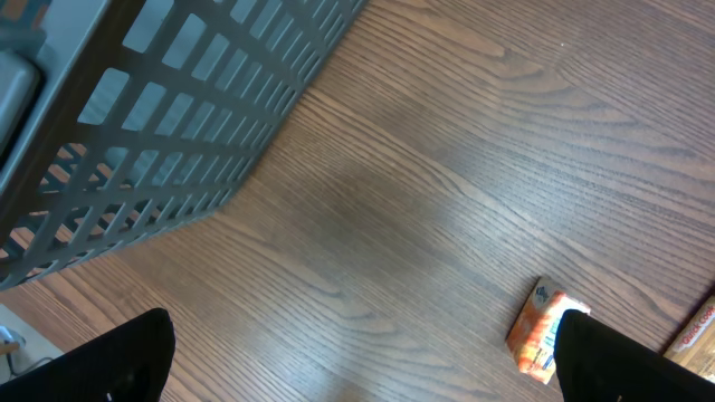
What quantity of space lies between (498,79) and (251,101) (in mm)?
226

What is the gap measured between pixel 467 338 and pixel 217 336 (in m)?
0.268

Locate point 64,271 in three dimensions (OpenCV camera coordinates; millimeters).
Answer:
(-355, 84, 433)

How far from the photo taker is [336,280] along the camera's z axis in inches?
14.76

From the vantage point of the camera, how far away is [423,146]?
13.94 inches

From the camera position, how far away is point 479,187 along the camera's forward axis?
0.347 meters

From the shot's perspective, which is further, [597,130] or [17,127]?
[597,130]

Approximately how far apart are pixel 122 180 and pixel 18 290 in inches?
16.11

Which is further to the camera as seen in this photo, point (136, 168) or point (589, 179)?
point (589, 179)

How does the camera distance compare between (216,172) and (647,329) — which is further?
(647,329)

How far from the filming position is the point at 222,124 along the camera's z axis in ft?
0.823

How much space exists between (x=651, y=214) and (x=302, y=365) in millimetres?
367

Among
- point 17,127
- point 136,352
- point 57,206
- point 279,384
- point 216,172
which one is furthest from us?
point 279,384

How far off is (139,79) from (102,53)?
25 mm

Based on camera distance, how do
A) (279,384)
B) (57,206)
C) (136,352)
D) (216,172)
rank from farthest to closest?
1. (279,384)
2. (216,172)
3. (57,206)
4. (136,352)

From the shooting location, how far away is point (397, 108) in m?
0.357

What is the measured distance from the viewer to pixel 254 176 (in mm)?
386

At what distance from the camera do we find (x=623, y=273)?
1.075 ft

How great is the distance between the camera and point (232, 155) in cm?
30.5

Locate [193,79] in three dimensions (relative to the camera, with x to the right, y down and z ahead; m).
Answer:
(-0.086, -0.064, 0.189)

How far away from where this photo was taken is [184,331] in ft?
1.340

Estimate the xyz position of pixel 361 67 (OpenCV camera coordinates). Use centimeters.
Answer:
(0.3, -13.4, 36.1)

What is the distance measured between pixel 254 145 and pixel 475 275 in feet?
0.802
